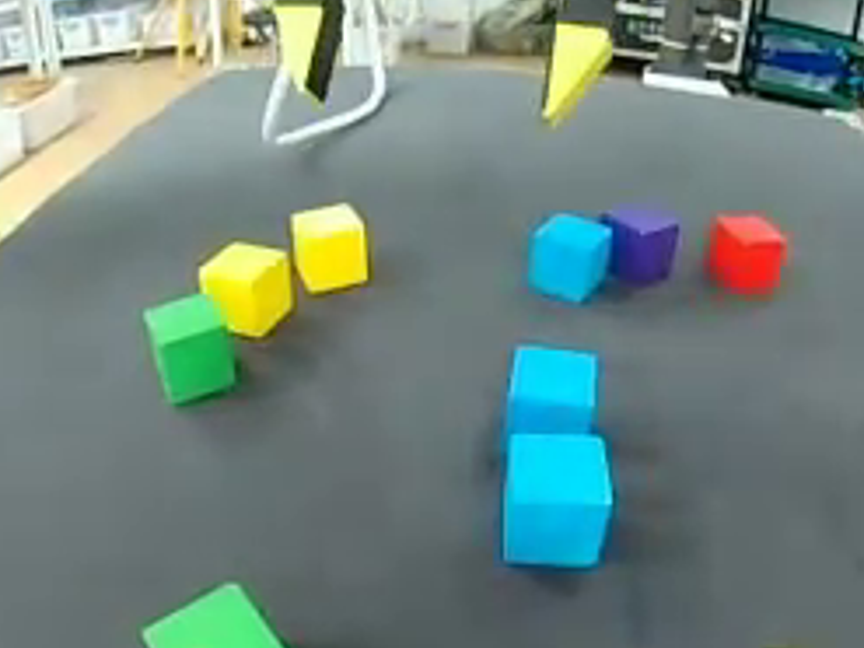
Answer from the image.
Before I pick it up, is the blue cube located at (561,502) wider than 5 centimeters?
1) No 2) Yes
1) No
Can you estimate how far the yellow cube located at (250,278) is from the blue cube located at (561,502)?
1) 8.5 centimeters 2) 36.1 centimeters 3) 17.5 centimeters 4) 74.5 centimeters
3) 17.5 centimeters
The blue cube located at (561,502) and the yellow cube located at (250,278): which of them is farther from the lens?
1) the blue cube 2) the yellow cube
2) the yellow cube
